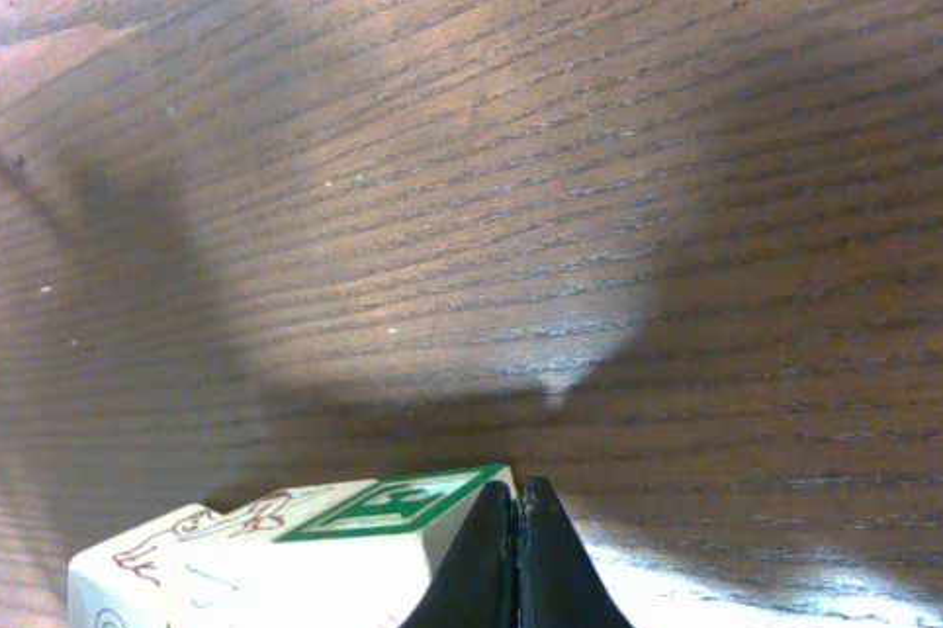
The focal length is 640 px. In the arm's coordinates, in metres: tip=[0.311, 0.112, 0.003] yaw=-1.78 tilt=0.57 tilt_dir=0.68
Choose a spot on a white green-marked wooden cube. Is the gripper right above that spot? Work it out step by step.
White green-marked wooden cube: at (374, 511)
Going straight down, the gripper lands at: (542, 500)
Gap right in the picture ≈ -0.021 m
Gap up in the picture ≈ 0.001 m
Picture right, in the arm's axes = (cos(yaw), sin(yaw)) = (cos(-1.78), sin(-1.78)) = (-0.208, -0.978)
Picture up, in the arm's axes = (-sin(yaw), cos(yaw)) = (0.978, -0.208)
Move = gap right × picture right + gap up × picture up = -0.021 × (-0.208, -0.978) + 0.001 × (0.978, -0.208) = (0.005, 0.020) m
Target = tip + move = (0.311, 0.112) + (0.005, 0.020) = (0.316, 0.132) m
Distance to move = √(0.005² + 0.020²) = 0.021 m
Lined up (within 0.02 m)? 0.021 ≥ 0.02, so no
